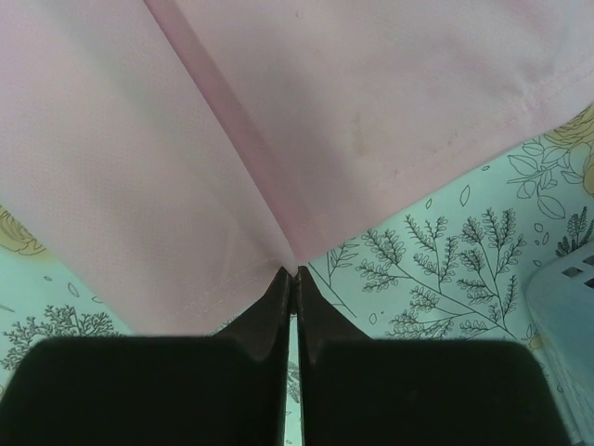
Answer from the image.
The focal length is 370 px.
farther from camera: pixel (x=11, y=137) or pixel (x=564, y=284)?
pixel (x=564, y=284)
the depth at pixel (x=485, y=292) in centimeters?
19.3 cm
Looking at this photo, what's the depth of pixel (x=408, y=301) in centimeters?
18.9 cm
